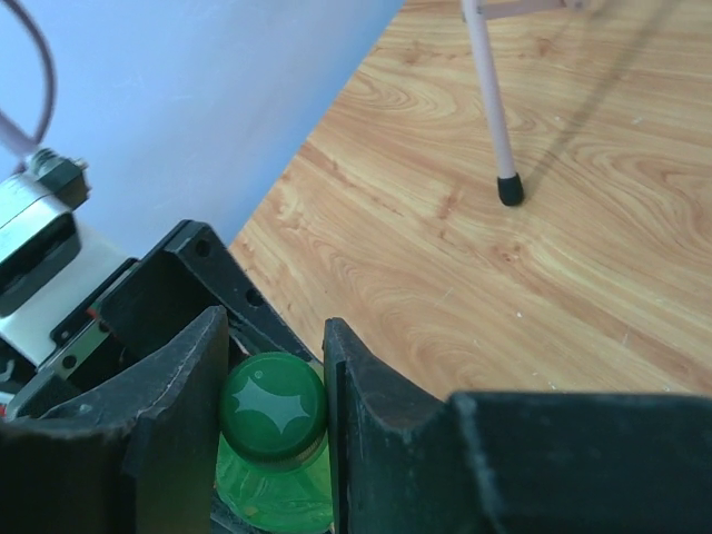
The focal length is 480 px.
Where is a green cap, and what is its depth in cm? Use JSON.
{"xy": [272, 416], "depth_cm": 12.4}
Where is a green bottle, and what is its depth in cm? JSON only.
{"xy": [272, 472], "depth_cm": 13.0}
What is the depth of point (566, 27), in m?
0.453
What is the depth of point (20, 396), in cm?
17.4
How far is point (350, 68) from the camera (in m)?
0.725
